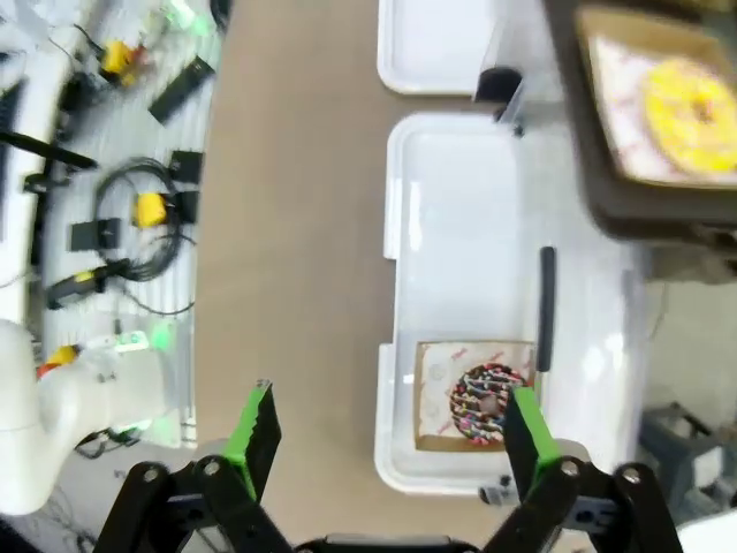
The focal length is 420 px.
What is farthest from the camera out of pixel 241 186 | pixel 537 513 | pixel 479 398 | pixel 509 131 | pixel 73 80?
pixel 73 80

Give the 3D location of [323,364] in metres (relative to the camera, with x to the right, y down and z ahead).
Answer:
(-0.056, 0.095, 0.506)

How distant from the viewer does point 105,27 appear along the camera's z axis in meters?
0.756

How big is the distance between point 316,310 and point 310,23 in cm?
42.0

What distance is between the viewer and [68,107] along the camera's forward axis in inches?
28.16

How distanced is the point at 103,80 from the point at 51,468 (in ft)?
2.623

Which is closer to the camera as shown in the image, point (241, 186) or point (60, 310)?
point (241, 186)

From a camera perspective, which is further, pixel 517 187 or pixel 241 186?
pixel 241 186

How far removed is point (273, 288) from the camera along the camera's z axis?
0.518 m

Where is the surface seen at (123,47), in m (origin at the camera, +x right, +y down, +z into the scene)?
(-0.518, -0.506, 0.671)

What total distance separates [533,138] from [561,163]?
4.6 cm

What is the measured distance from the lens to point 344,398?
501 millimetres

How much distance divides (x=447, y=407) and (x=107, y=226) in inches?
27.60

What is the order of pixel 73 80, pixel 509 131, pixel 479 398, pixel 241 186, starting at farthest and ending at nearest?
pixel 73 80
pixel 241 186
pixel 509 131
pixel 479 398

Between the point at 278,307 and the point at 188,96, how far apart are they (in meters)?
0.498

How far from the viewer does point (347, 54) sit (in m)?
0.519

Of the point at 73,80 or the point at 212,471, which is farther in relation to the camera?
the point at 73,80

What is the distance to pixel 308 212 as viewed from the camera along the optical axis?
51.6 cm

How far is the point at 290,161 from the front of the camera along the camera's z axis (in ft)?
1.713

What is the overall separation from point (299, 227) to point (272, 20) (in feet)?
1.117

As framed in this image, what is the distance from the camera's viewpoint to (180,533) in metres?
0.091

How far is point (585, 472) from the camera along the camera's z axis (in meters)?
0.090

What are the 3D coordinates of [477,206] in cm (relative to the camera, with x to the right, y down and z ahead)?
(13.0, -9.6, 48.4)
